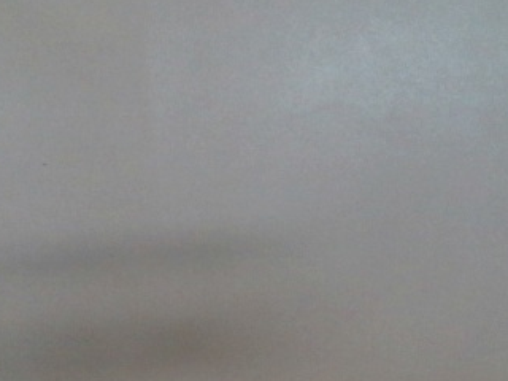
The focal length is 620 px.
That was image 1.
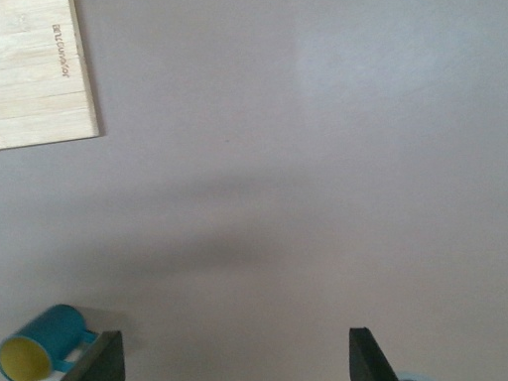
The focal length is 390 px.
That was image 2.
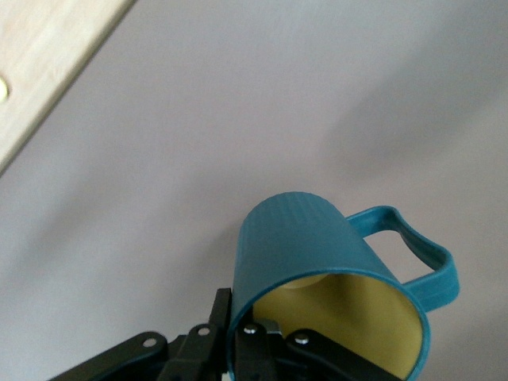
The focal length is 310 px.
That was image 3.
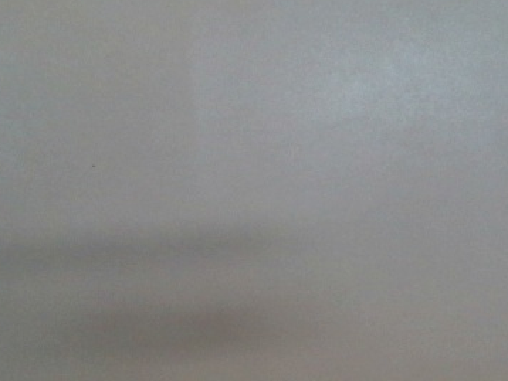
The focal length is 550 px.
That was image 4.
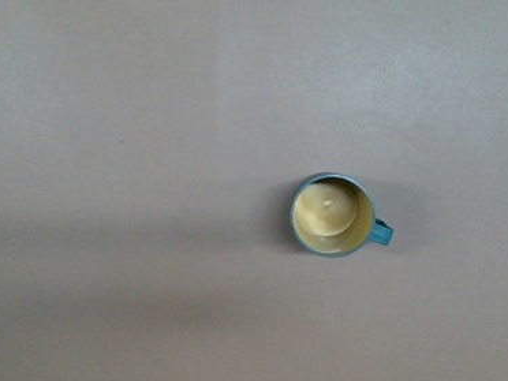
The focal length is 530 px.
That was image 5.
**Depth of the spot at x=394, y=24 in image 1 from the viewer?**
Approximately 581 millimeters.

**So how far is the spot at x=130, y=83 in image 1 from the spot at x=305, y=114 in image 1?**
Around 169 millimeters.

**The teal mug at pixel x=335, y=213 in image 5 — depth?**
It's about 611 millimeters away.

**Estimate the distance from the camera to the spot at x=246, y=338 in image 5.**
634 millimeters or so.

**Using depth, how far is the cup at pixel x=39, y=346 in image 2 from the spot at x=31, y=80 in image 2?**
Somewhere around 369 millimeters.

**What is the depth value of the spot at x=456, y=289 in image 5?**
Approximately 610 millimeters.

